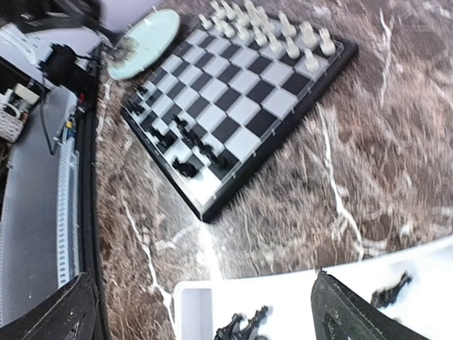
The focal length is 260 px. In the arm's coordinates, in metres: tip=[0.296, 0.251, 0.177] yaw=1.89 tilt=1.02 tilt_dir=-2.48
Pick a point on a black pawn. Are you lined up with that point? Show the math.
Black pawn: pixel (228, 332)
Going straight down, the gripper lands at: (287, 286)
Offset right in the image ≈ -0.058 m
Offset up in the image ≈ -0.043 m
Image right, in the arm's axes = (cos(yaw), sin(yaw)) = (cos(1.89), sin(1.89)) = (-0.314, 0.949)
Image up, in the arm's axes = (-sin(yaw), cos(yaw)) = (-0.949, -0.314)
Move = offset right · image right + offset up · image up = -0.058 · (-0.314, 0.949) + (-0.043) · (-0.949, -0.314) = (0.059, -0.042) m
New position = tip + move = (0.296, 0.251) + (0.059, -0.042) = (0.355, 0.209) m
Distance to move = √(0.059² + (-0.042)²) = 0.072 m
Lined up (within 0.02 m)? 0.072 ≥ 0.02, so no
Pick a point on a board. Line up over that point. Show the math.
Board: pixel (241, 95)
Going straight down, the gripper lands at: (287, 286)
Offset right in the image ≈ -0.025 m
Offset up in the image ≈ 0.224 m
Image right, in the arm's axes = (cos(yaw), sin(yaw)) = (cos(1.89), sin(1.89)) = (-0.314, 0.949)
Image up, in the arm's axes = (-sin(yaw), cos(yaw)) = (-0.949, -0.314)
Move = offset right · image right + offset up · image up = -0.025 · (-0.314, 0.949) + 0.224 · (-0.949, -0.314) = (-0.205, -0.094) m
New position = tip + move = (0.296, 0.251) + (-0.205, -0.094) = (0.091, 0.157) m
Distance to move = √((-0.205)² + (-0.094)²) = 0.226 m
Lined up before moving (within 0.02 m)? 0.226 ≥ 0.02, so no
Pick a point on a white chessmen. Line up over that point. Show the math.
White chessmen: pixel (327, 45)
Going straight down, the gripper lands at: (287, 286)
Offset right in the image ≈ 0.097 m
Offset up in the image ≈ 0.253 m
Image right, in the arm's axes = (cos(yaw), sin(yaw)) = (cos(1.89), sin(1.89)) = (-0.314, 0.949)
Image up, in the arm's axes = (-sin(yaw), cos(yaw)) = (-0.949, -0.314)
Move = offset right · image right + offset up · image up = 0.097 · (-0.314, 0.949) + 0.253 · (-0.949, -0.314) = (-0.271, 0.013) m
New position = tip + move = (0.296, 0.251) + (-0.271, 0.013) = (0.025, 0.264) m
Distance to move = √((-0.271)² + 0.013²) = 0.271 m
Lined up before moving (within 0.02 m)? 0.271 ≥ 0.02, so no
